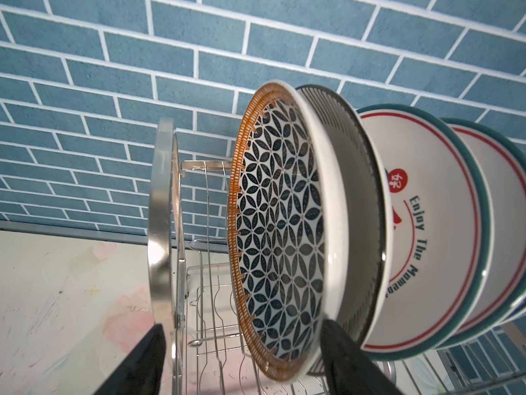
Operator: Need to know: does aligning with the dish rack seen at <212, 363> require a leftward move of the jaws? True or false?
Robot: True
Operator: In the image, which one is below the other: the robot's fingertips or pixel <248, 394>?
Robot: Pixel <248, 394>
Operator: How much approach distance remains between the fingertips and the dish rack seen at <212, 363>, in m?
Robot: 0.197
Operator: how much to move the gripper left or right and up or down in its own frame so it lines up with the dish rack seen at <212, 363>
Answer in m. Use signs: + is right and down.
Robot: -0.054, 0.369
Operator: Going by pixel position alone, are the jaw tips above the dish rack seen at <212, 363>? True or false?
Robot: True
